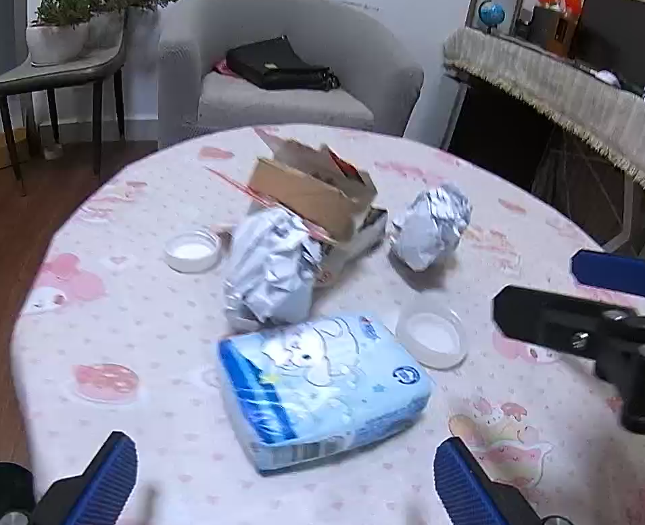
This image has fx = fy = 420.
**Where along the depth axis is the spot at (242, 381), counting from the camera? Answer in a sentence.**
Looking through the camera, the spot at (242, 381) is about 144 mm away.

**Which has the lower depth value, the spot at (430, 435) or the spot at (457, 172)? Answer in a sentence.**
Between the spot at (430, 435) and the spot at (457, 172), the lens is nearest to the spot at (430, 435).

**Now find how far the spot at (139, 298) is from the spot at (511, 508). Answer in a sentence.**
The segment joining the spot at (511, 508) and the spot at (139, 298) has a length of 180 mm.

